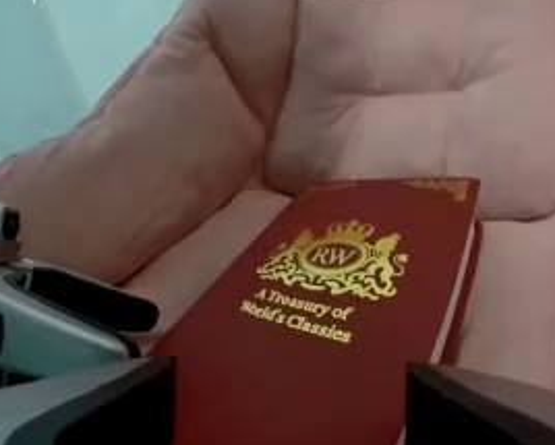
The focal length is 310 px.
The armchair at (466,46) is at a depth of 0.248 m.
Relative to the spot at (535,83), the spot at (98,44) is further back by 0.886 m.
The distance from the book at (330,346) to the spot at (264,315) is 0.047 m.
The spot at (512,305) lies at roughly 0.161 m from the camera.
A straight line from the spot at (535,83) to the armchair at (466,46) would be 0.081 m long.
Comparing how far the spot at (264,315) and the book at (330,346) are from the camera, the nearer is the book at (330,346).
Checking the spot at (239,195) against the spot at (46,205), the one with less depth is the spot at (46,205).
